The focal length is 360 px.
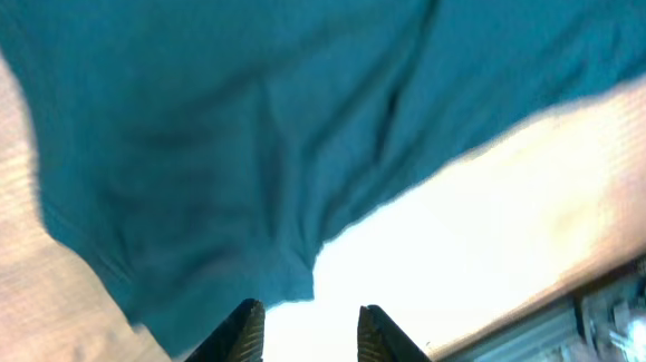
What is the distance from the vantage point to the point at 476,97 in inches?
12.32

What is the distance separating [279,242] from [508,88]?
9.40 inches

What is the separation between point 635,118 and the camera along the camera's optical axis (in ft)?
1.200

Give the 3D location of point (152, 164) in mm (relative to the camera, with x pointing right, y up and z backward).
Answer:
(-130, 13, -272)

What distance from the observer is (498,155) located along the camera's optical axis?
34.1cm

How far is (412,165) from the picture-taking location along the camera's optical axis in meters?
0.321

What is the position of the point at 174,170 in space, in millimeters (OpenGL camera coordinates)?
(-114, 8, -277)

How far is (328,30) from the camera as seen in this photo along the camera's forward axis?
270 mm

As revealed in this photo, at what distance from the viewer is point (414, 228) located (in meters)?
0.344

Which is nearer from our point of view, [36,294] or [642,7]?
[36,294]

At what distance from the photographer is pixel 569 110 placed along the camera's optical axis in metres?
0.345

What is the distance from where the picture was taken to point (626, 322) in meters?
0.404

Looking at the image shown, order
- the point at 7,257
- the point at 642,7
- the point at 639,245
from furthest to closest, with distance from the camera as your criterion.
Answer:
the point at 639,245 → the point at 642,7 → the point at 7,257

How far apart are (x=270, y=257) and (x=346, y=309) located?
9.7cm

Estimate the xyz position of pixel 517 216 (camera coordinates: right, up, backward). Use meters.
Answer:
(0.196, -0.036, -0.369)

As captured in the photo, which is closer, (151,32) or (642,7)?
(151,32)

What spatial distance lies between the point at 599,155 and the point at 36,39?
0.490 m

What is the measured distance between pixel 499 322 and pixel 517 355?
0.139ft

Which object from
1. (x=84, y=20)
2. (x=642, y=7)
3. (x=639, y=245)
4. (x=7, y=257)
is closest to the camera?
(x=84, y=20)

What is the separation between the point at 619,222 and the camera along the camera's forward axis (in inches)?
15.89

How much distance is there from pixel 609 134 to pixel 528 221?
115mm

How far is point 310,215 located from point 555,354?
343 millimetres

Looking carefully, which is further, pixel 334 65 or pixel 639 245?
pixel 639 245
